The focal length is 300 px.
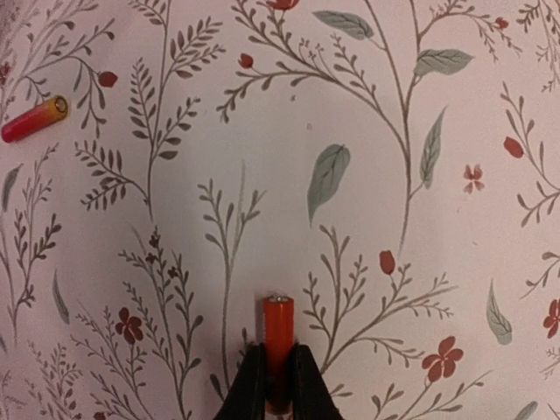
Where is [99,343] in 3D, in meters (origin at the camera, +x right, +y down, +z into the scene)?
(-0.076, 0.059, 0.103)

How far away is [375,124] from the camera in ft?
0.315

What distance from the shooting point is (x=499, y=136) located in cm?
9.2

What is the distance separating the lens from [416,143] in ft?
0.311

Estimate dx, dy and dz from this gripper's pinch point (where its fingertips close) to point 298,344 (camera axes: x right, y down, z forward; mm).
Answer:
(7, -5, 3)

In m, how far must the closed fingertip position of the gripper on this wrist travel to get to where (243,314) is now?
0.020

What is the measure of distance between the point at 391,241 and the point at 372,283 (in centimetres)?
1.6

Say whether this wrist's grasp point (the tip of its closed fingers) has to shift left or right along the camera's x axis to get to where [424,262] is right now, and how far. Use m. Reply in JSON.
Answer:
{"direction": "right", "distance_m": 0.051}

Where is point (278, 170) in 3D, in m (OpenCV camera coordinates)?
(0.000, -0.012, 0.098)

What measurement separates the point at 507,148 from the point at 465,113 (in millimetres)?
23

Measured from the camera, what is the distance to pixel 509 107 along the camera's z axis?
0.300 ft

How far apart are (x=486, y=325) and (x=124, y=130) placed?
6.31 inches

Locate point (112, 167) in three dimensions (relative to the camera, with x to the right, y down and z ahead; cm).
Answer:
(-6.4, -1.5, 10.3)

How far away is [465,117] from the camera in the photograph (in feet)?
0.306

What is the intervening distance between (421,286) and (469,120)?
0.210 feet

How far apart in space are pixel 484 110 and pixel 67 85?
0.178m

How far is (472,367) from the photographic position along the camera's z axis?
0.297ft

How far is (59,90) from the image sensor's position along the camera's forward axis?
0.107 meters

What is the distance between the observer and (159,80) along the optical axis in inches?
4.04

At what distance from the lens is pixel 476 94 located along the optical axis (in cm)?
9.3

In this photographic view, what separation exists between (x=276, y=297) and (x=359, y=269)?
0.029 m

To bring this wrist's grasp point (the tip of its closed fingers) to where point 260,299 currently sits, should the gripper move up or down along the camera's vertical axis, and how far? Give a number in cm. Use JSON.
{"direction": "up", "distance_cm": 2.1}
